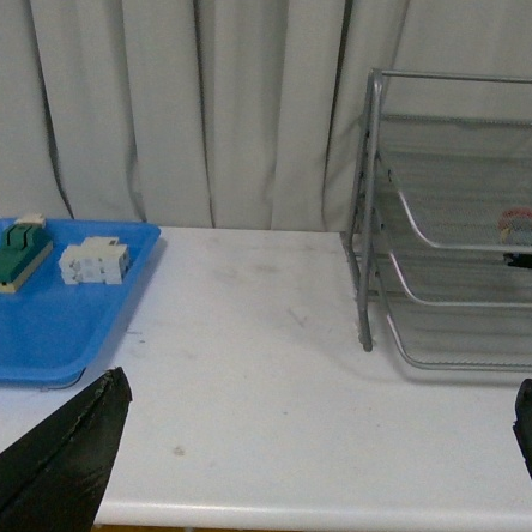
### In the camera's view, which way would the green block at pixel 12,259 need to slide to line up with the white block at pixel 95,263: right or left?
[a] left
[b] right
b

### Turning the image 90 degrees counterclockwise, in which half would the green block at pixel 12,259 land, bottom or top?
[a] bottom
[b] top
a

### To remove the white block at pixel 95,263 from the shot by discarding one half, right or left, which half goes?
[a] right
[b] left
b

